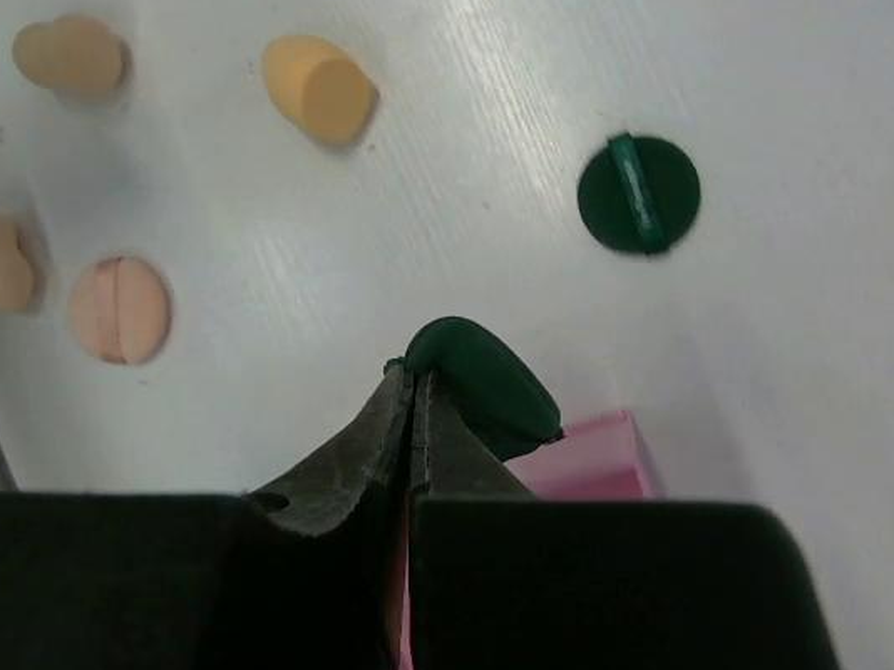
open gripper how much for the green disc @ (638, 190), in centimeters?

Close to 5.2 cm.

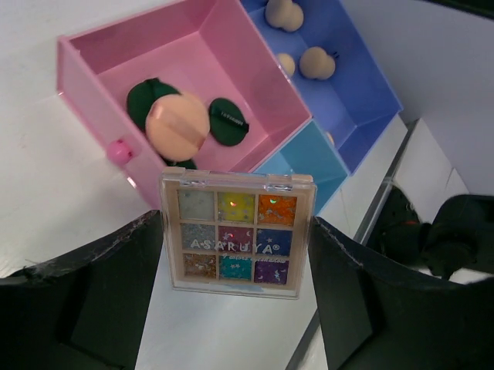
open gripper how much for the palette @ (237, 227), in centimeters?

Close to 6.9 cm.

